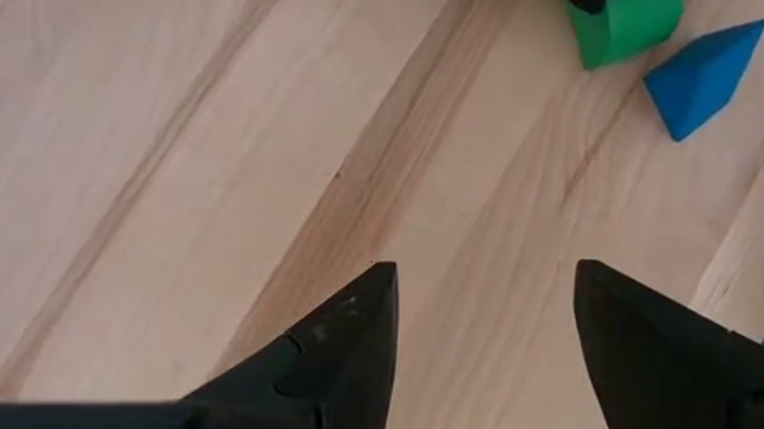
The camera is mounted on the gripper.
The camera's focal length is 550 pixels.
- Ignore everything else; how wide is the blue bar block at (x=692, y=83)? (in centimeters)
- Around 2.5 centimeters, I'd say.
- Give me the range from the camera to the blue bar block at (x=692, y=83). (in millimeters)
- Roughly 185 millimeters.
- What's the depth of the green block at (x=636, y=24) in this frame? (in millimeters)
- 171 millimeters from the camera.
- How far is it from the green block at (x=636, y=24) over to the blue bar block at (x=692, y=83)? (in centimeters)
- My estimate is 3.2 centimeters.
